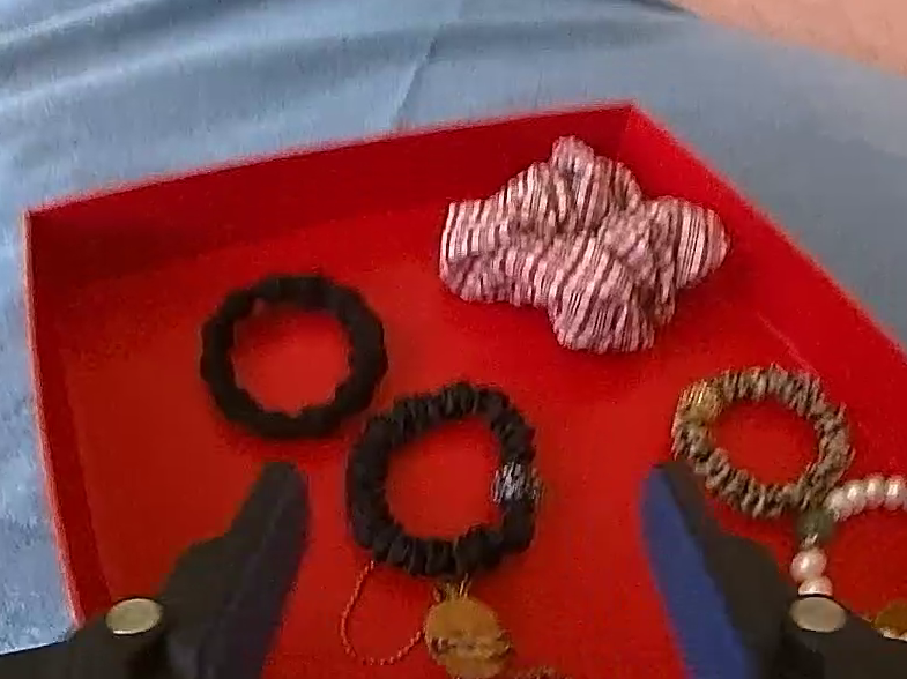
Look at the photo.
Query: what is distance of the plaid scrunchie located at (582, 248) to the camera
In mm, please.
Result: The camera is separated from the plaid scrunchie located at (582, 248) by 213mm.
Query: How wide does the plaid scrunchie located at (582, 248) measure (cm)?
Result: To grasp the plaid scrunchie located at (582, 248), the gripper must open about 7.2cm.
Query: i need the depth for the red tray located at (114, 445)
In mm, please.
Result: The red tray located at (114, 445) sits 169mm from the camera.
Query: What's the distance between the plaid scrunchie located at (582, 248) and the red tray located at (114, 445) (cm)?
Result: The actual distance between the plaid scrunchie located at (582, 248) and the red tray located at (114, 445) is close to 14.6cm.
